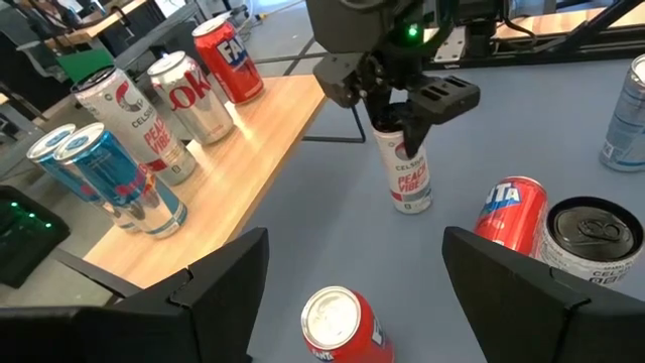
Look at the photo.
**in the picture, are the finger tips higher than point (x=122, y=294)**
Yes

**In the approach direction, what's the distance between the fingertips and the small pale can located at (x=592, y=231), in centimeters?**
Roughly 9.7 cm

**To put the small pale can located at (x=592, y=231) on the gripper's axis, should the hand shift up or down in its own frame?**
Down

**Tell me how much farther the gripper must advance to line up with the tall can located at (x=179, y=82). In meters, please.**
Roughly 0.315 m

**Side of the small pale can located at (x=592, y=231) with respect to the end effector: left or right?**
Right

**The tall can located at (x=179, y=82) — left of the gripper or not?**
Yes

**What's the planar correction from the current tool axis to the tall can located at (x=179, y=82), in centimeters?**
Left 18.8 cm, up 3.8 cm

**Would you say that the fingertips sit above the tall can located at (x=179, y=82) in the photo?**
No

